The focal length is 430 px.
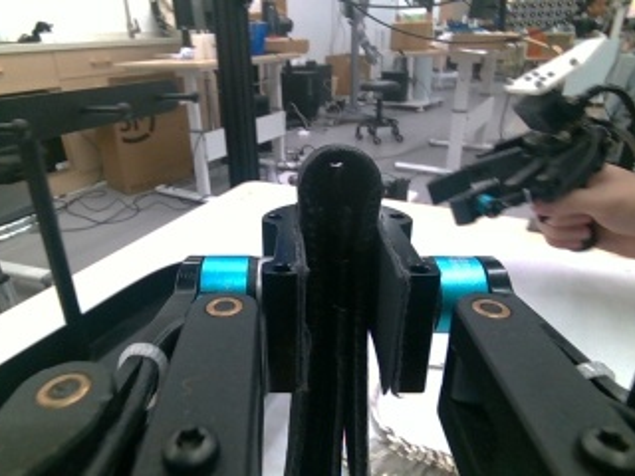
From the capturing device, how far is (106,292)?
0.416 m

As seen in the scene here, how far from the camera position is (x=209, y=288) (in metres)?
0.087

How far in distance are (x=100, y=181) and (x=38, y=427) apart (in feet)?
9.489

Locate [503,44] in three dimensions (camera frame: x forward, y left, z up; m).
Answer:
(2.268, -0.958, 1.003)

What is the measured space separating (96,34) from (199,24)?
0.887 metres

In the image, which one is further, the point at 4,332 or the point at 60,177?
the point at 60,177

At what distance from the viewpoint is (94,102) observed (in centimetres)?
27.3

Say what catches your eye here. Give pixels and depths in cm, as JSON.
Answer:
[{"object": "flat black pouch", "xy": [336, 298], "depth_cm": 9.7}]

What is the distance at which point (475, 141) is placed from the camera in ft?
10.596

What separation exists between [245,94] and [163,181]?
1425 mm

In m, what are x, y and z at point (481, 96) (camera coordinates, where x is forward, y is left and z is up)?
(3.020, -1.125, 0.979)

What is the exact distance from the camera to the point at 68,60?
90.40 inches

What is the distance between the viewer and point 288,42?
248.3 cm

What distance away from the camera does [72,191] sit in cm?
247.8

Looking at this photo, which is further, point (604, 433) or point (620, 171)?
point (620, 171)

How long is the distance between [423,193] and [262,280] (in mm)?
2391

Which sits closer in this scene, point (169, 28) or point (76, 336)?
point (76, 336)

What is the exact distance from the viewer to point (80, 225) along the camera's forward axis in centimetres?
206.3
